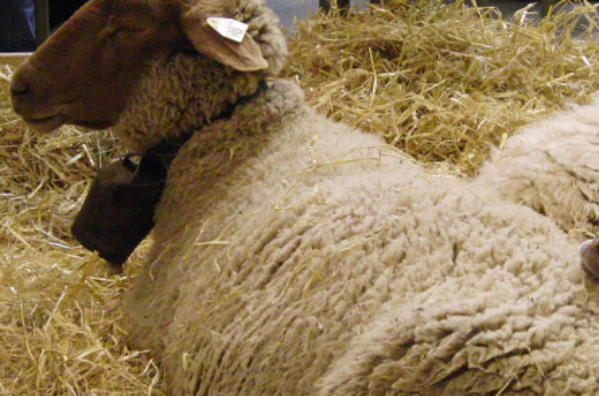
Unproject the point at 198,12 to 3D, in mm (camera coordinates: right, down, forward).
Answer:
(-299, -550, 3496)

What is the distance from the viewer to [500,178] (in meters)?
3.43

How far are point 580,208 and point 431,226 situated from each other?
21.3 inches

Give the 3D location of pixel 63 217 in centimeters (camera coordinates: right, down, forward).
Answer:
(-91, 8, 456)

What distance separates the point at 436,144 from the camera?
4.40 m

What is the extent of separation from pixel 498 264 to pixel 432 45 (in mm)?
2356

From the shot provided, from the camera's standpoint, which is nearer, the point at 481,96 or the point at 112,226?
the point at 112,226

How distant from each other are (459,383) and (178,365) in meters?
1.00

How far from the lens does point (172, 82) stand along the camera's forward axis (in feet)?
11.7

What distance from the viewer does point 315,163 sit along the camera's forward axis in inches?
132

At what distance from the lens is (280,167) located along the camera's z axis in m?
3.44

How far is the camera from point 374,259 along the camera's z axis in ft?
9.38

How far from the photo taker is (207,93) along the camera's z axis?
3575mm

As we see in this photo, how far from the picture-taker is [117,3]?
11.7ft

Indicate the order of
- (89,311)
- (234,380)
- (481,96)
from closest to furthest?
(234,380)
(89,311)
(481,96)

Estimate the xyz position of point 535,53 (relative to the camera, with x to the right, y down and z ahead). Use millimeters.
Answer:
(993, -611, 4865)

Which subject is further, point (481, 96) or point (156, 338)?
point (481, 96)

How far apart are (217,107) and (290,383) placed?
108 centimetres

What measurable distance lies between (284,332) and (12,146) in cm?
233

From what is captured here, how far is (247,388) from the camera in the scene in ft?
9.68

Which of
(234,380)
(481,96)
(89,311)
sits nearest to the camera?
(234,380)

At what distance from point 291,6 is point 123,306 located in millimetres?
4135
